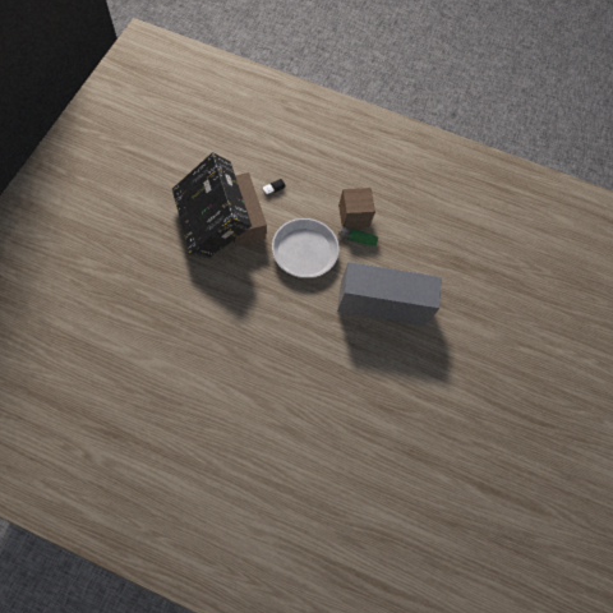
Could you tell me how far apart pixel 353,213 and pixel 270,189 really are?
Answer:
12.5 cm.
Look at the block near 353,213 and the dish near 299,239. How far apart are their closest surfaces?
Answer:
2.0 cm.
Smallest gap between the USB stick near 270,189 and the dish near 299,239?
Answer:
5.6 cm.
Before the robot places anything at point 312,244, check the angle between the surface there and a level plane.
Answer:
0 degrees.
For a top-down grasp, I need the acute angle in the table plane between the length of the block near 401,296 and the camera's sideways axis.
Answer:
8 degrees.
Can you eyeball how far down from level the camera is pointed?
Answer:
66 degrees.
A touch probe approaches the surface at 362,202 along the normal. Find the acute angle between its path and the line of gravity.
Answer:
0 degrees.
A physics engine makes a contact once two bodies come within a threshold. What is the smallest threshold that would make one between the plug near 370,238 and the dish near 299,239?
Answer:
0.8 cm.
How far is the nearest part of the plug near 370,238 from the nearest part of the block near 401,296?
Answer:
5.9 cm.
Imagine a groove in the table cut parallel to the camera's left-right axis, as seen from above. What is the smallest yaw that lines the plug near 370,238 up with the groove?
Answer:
15 degrees.
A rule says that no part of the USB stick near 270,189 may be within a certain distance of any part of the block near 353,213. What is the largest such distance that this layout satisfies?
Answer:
7.8 cm.
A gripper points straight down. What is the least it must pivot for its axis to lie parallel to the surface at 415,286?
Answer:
90 degrees.
